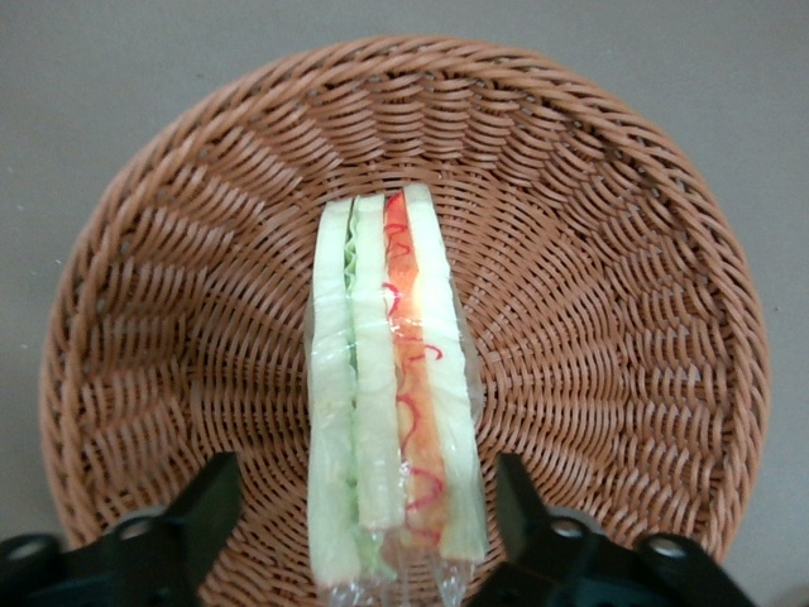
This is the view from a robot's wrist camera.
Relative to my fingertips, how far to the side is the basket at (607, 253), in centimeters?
Right 10.8 centimetres.
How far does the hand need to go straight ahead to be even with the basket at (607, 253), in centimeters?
8.2 centimetres.
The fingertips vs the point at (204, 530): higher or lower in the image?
Higher.
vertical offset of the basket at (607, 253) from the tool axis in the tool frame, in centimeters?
Up 6.7 centimetres.
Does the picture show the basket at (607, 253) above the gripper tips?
Yes.
